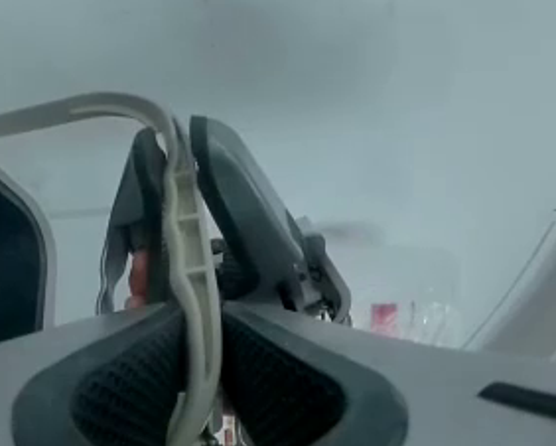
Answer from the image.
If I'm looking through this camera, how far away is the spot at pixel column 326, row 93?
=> about 48.3 centimetres
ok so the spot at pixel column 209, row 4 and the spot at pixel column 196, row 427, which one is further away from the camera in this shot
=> the spot at pixel column 209, row 4
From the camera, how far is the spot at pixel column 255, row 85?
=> about 44.3 centimetres
